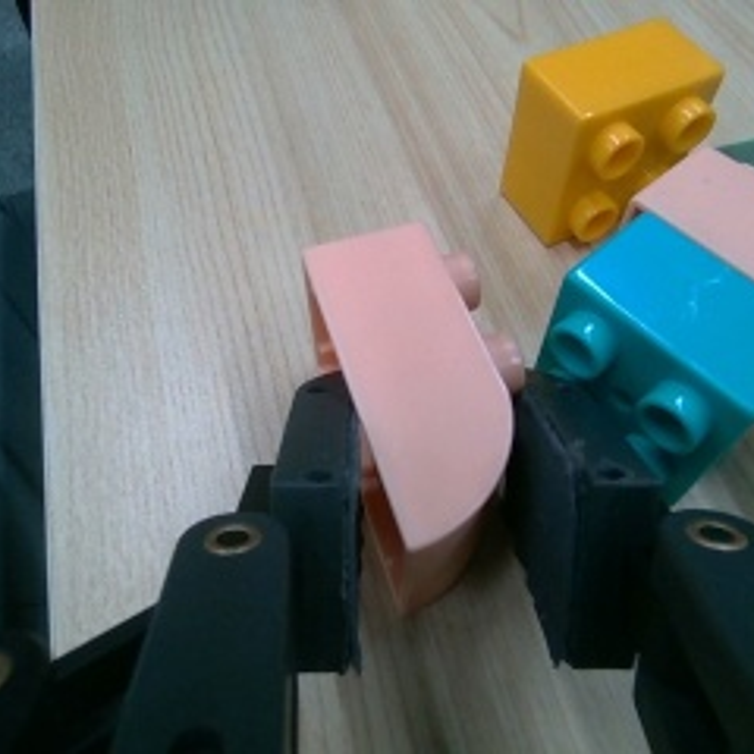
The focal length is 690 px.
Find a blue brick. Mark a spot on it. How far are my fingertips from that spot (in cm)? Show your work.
Where the fingertips would meet: pixel (433, 429), depth ≈ 11.2 cm
Blue brick: pixel (683, 344), depth ≈ 8.9 cm
Forward = object depth - fingertip depth = 8.9 - 11.2 = -2.3 cm
Right of the fingertips ≈ 3.1 cm
Down from the fingertips ≈ -1.3 cm
Straight-line distance = √(forward² + right² + down²) = √((-2.3)² + 3.1² + (-1.3)²) = 4.1 cm
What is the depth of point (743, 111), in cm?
16.3
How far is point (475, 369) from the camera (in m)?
0.085
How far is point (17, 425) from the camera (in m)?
0.203
